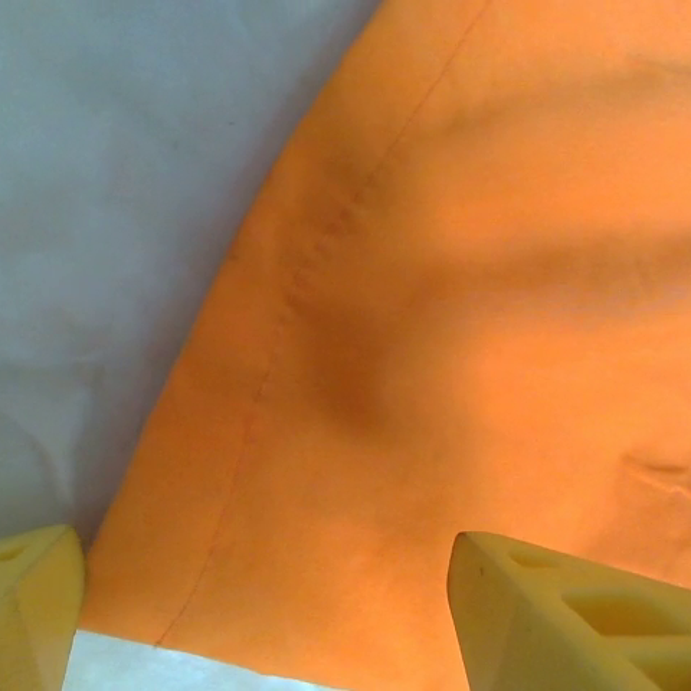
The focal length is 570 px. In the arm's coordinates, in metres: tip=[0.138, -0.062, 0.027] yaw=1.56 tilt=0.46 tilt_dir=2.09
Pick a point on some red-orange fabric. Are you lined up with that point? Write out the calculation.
Red-orange fabric: pixel (465, 324)
Where the gripper would land: (228, 503)
Error right in the picture ≈ 0.056 m
Error up in the picture ≈ 0.033 m
Picture right, in the arm's axes = (cos(yaw), sin(yaw)) = (cos(1.56), sin(1.56)) = (0.011, 1.000)
Picture up, in the arm's axes = (-sin(yaw), cos(yaw)) = (-1.000, 0.011)
Move = error right * picture right + error up * picture up = 0.056 * (0.011, 1.000) + 0.033 * (-1.000, 0.011) = (-0.032, 0.056) m
Target = tip + move = (0.138, -0.062) + (-0.032, 0.056) = (0.106, -0.006) m
Length of the move = sqrt((-0.032)^2 + 0.056^2) = 0.064 m
Lined up (within 0.02 m)? 0.064 >= 0.02, so no
